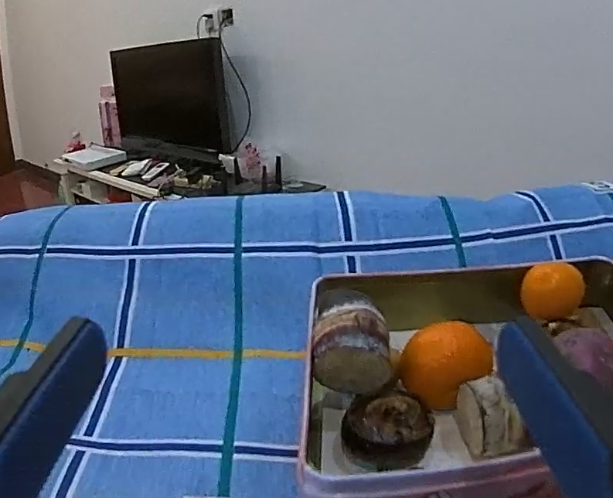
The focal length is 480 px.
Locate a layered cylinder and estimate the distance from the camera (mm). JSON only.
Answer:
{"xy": [354, 339], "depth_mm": 208}

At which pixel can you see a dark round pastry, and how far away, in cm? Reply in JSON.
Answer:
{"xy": [387, 421], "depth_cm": 20.1}

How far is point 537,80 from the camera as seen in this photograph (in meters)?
1.11

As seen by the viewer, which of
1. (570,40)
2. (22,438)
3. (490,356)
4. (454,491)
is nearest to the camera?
(22,438)

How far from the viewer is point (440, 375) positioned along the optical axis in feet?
0.72

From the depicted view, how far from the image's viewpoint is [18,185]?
348.8cm

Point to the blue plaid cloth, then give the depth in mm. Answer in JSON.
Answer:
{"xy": [190, 277], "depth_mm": 327}

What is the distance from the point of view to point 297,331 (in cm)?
30.9

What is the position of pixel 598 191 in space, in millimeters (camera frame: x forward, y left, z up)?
(347, -251, 42)

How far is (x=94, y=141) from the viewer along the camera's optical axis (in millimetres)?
2713

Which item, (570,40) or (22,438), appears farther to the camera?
(570,40)

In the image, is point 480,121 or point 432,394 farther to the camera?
point 480,121

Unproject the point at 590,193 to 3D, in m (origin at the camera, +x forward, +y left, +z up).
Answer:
(0.347, -0.240, 0.040)

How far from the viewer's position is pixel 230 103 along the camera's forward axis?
181.2 centimetres

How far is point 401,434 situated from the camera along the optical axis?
0.645ft

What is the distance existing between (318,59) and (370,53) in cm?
20.7

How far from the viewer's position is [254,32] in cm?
164.2

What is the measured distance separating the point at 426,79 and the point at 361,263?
3.786ft

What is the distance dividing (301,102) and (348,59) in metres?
0.25

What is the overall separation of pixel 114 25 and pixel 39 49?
1.25 meters

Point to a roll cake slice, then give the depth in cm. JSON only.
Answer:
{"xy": [488, 414], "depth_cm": 18.2}
